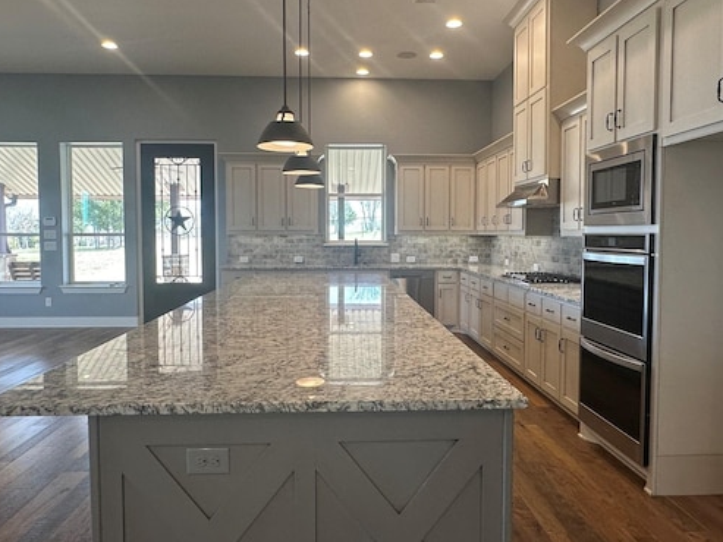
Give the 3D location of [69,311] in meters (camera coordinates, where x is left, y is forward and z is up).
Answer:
(3.99, 6.92, -0.54)

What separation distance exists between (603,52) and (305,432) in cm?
287

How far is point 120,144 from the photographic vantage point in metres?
6.80

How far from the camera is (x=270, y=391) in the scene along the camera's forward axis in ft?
4.43

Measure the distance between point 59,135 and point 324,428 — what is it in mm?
7086

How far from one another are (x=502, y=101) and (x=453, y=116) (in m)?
0.70

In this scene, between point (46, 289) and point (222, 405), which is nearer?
point (222, 405)

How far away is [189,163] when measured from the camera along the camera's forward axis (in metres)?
6.88

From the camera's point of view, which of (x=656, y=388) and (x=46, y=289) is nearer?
(x=656, y=388)

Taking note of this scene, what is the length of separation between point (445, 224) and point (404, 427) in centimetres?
549

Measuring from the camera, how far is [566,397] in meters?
3.65

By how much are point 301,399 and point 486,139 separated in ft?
20.6

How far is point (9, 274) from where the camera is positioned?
276 inches

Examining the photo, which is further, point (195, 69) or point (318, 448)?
point (195, 69)

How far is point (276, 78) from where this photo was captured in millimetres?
6733

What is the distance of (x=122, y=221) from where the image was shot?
6950mm

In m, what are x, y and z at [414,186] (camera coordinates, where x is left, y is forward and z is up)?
(-0.69, 6.61, 1.12)

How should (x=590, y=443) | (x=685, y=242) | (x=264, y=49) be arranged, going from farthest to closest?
(x=264, y=49), (x=590, y=443), (x=685, y=242)

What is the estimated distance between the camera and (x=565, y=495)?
2634 millimetres

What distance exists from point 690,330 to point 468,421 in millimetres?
1830

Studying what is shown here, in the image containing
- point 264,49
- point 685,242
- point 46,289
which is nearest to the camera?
point 685,242

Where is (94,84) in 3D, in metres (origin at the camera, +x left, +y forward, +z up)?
(3.59, 6.67, 2.52)

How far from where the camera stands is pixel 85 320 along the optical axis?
6.94 m
